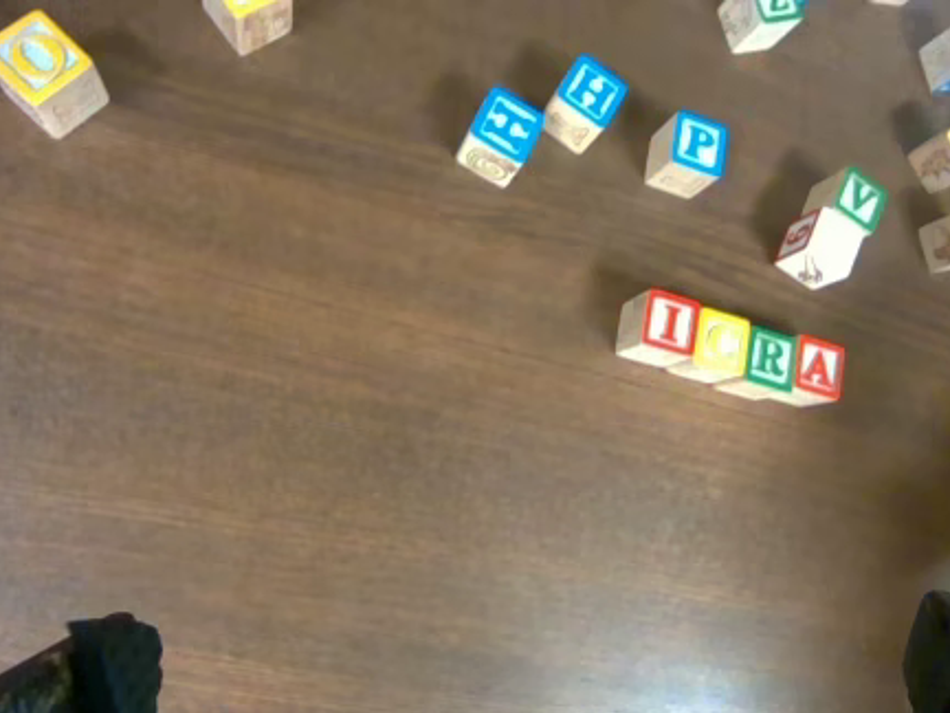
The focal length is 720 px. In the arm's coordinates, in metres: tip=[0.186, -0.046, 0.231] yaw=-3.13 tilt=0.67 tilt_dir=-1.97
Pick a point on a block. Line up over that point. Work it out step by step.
Block: at (38, 64)
Going straight down, the gripper lands at: (348, 545)
Error right in the picture ≈ -0.134 m
Error up in the picture ≈ 0.194 m
Picture right, in the arm's axes = (cos(yaw), sin(yaw)) = (cos(-3.13), sin(-3.13)) = (-1.000, -0.012)
Picture up, in the arm's axes = (-sin(yaw), cos(yaw)) = (0.012, -1.000)
Move = error right * picture right + error up * picture up = -0.134 * (-1.000, -0.012) + 0.194 * (0.012, -1.000) = (0.136, -0.192) m
Goal = tip + move = (0.186, -0.046) + (0.136, -0.192) = (0.322, -0.238) m
Distance to move = sqrt(0.136^2 + (-0.192)^2) = 0.235 m
Already lined up (within 0.02 m)? 0.235 >= 0.02, so no
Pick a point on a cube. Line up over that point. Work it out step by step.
Cube: at (689, 152)
Going straight down, the gripper lands at: (348, 545)
Error right in the picture ≈ 0.164 m
Error up in the picture ≈ 0.203 m
Picture right, in the arm's axes = (cos(yaw), sin(yaw)) = (cos(-3.13), sin(-3.13)) = (-1.000, -0.012)
Picture up, in the arm's axes = (-sin(yaw), cos(yaw)) = (0.012, -1.000)
Move = error right * picture right + error up * picture up = 0.164 * (-1.000, -0.012) + 0.203 * (0.012, -1.000) = (-0.162, -0.205) m
Goal = tip + move = (0.186, -0.046) + (-0.162, -0.205) = (0.024, -0.251) m
Distance to move = sqrt((-0.162)^2 + (-0.205)^2) = 0.261 m
Already lined up (within 0.02 m)? 0.261 >= 0.02, so no
